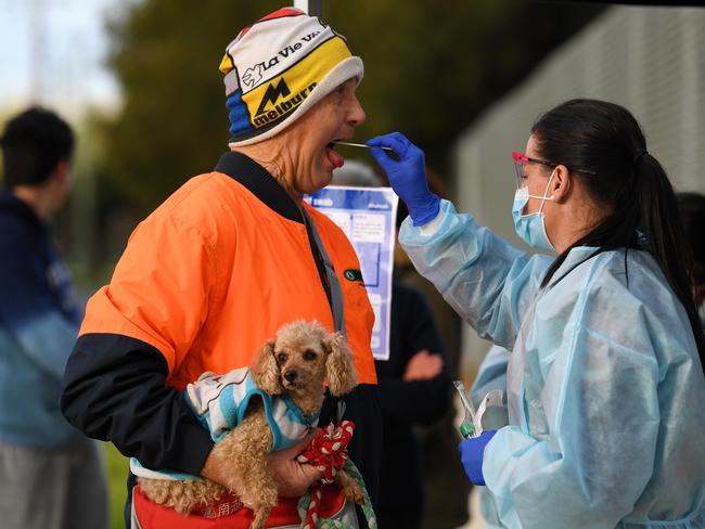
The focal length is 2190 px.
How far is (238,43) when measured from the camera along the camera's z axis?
5.70 metres

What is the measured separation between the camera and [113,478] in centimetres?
1956

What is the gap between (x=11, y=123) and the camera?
33.0ft

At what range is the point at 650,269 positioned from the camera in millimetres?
5480

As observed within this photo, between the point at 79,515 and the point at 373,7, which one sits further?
the point at 373,7

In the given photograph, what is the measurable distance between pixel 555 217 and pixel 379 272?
1.87 meters

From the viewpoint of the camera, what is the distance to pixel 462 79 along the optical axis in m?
63.1

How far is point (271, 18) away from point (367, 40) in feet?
161

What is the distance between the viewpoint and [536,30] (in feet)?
210

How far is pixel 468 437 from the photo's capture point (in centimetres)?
599

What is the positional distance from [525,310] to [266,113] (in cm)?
148

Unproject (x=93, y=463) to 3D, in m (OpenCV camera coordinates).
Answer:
(-1.13, 0.87, 9.62)

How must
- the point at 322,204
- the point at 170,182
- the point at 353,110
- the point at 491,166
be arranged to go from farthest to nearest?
1. the point at 170,182
2. the point at 491,166
3. the point at 322,204
4. the point at 353,110

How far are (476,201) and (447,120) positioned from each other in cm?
2391

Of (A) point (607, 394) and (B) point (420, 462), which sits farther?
(B) point (420, 462)

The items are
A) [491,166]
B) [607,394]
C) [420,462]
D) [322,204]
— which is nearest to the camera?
[607,394]

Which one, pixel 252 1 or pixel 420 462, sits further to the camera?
pixel 252 1

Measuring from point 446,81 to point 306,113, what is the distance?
5716 centimetres

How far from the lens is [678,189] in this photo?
13883 millimetres

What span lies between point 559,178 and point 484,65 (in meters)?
58.1

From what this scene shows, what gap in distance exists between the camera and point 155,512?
5098mm

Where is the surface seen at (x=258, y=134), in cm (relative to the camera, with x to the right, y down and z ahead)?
(-25, -34, 575)

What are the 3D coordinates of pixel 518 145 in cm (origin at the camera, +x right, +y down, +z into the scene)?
(209, -149, 2752)
